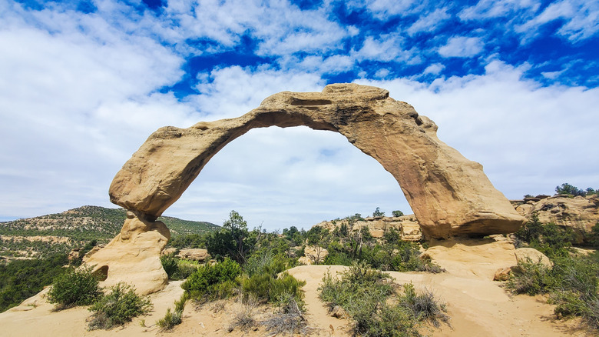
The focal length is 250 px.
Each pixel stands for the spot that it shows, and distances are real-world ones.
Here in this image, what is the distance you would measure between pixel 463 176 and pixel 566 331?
19.7 feet

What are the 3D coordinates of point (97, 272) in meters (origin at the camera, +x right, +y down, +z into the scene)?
(-6.79, 3.51, 8.52)

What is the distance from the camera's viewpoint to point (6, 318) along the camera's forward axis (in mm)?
6289

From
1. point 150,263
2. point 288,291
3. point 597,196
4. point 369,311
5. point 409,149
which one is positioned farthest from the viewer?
point 597,196

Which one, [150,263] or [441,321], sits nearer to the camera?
[441,321]

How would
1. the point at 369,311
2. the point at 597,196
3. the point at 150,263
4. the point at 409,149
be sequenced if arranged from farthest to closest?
the point at 597,196
the point at 409,149
the point at 150,263
the point at 369,311

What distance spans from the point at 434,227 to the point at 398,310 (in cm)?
626

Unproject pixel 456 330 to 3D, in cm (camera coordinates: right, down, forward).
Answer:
(312, 321, 502)

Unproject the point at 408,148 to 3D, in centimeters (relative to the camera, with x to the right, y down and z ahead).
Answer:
(465, -83, 1073)

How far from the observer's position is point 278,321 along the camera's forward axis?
16.7 feet

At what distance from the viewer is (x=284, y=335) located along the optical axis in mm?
4816

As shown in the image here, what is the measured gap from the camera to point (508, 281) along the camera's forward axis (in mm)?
6906

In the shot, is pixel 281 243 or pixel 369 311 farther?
pixel 281 243

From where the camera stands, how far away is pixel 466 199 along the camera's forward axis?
921 centimetres

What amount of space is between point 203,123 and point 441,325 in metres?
11.5

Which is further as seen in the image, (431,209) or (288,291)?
(431,209)

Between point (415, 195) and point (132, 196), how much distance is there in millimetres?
11484

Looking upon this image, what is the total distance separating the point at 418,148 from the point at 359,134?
8.94 feet

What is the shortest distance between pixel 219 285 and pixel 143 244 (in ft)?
13.8

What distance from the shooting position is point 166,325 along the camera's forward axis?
5.54 m

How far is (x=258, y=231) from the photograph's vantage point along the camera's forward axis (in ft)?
61.9

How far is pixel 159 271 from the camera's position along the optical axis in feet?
28.6

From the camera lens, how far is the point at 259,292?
6641 millimetres
